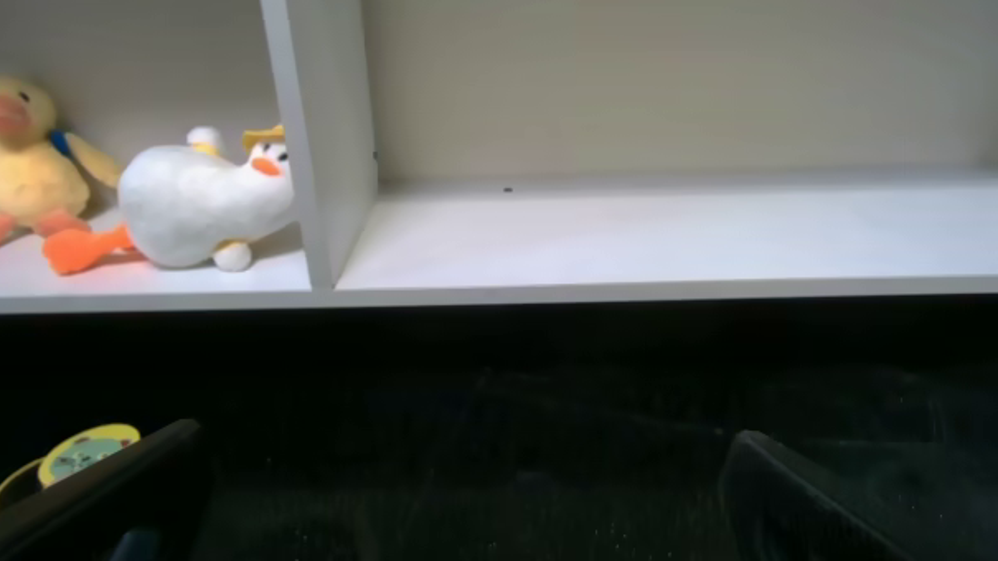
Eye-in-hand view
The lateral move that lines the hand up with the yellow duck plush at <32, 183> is 31.8 centimeters to the left.
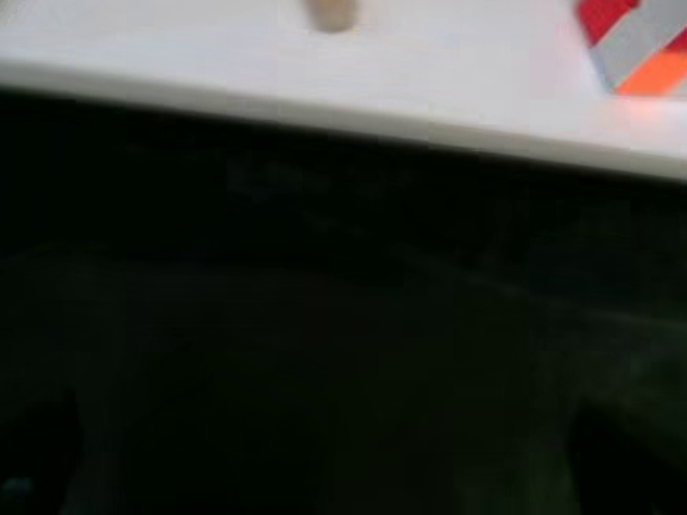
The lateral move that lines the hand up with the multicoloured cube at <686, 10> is 12.4 centimeters to the right.
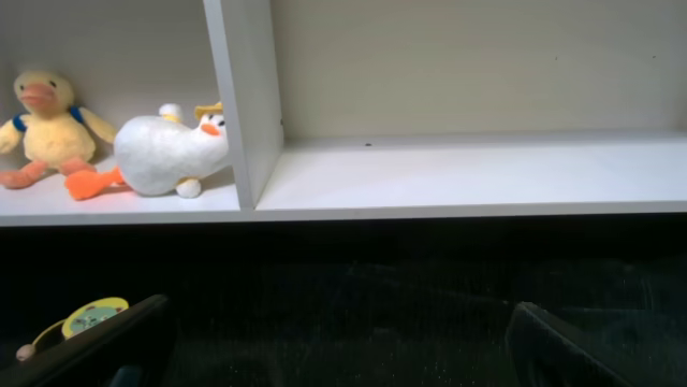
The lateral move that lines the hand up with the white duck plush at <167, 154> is 16.9 centimeters to the left.
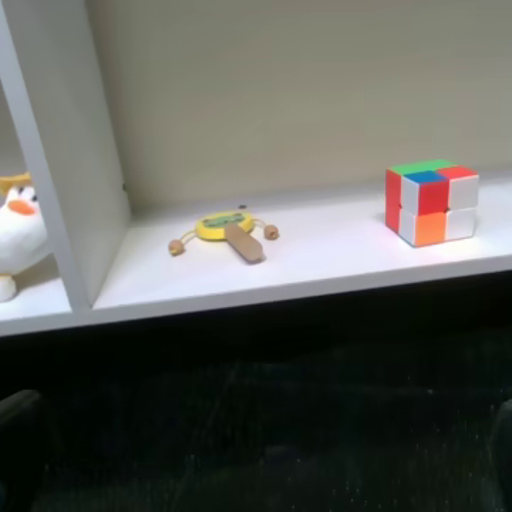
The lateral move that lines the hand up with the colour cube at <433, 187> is 11.0 centimeters to the right.
